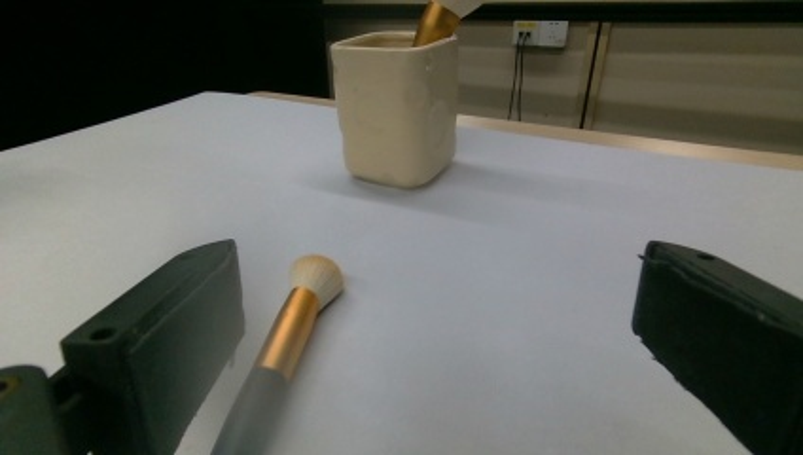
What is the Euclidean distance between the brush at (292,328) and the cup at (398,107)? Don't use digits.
eighteen centimetres
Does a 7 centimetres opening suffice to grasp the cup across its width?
nope
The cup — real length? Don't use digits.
thirteen centimetres
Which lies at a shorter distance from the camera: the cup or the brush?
the brush
